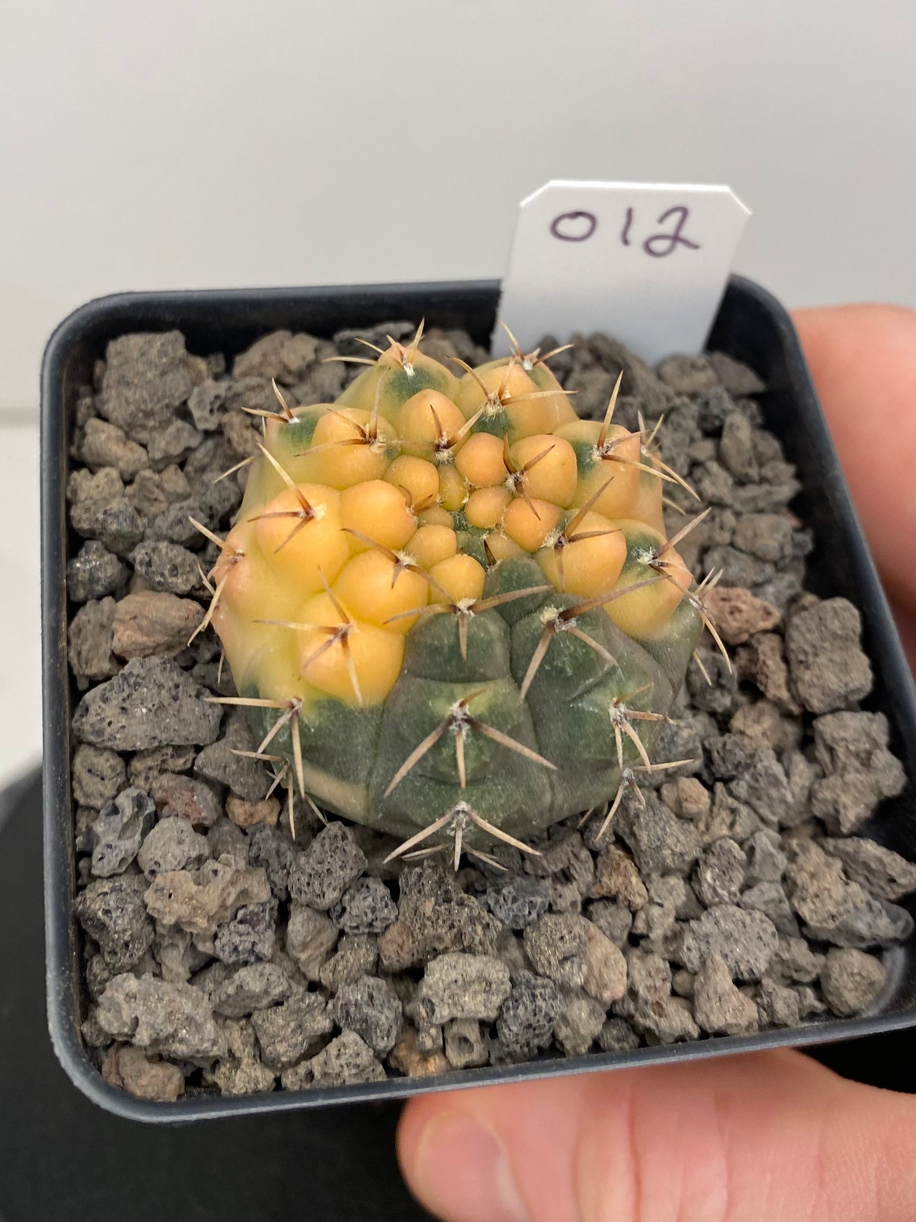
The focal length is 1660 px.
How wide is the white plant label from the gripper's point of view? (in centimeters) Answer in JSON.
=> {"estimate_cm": 2.3}
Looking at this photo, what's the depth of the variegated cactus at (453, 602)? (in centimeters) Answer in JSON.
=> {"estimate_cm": 12.7}
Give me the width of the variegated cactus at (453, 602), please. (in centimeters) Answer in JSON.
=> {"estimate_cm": 3.9}
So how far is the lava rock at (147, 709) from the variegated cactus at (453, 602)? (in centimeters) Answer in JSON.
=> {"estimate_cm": 3.3}
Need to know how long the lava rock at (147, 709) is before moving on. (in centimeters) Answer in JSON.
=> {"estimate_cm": 1.3}
